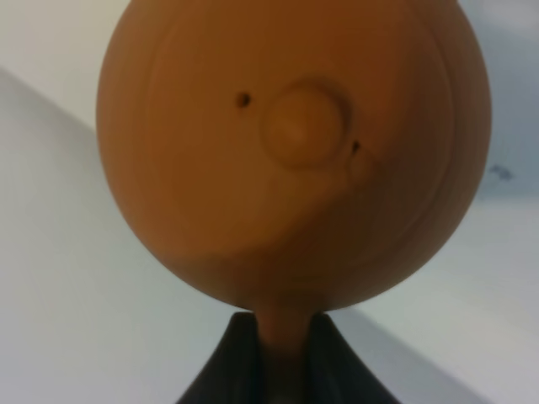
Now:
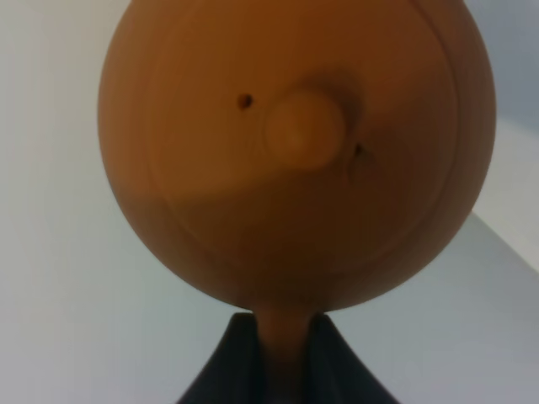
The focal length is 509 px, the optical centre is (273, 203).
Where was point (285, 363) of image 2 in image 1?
moved
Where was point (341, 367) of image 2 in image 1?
on the gripper
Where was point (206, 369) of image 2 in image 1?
on the gripper
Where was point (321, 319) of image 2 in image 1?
on the gripper
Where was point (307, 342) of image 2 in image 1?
on the gripper
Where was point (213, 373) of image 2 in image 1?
on the gripper
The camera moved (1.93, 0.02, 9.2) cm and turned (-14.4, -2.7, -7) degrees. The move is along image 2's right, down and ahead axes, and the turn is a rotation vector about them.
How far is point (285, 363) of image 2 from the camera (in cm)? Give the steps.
Match in image 1: it moved, so can't triangulate
Depth ≈ 10.2 cm
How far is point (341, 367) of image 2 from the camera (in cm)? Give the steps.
Match in image 1: it moves with the camera, so can't triangulate
Depth ≈ 9.3 cm
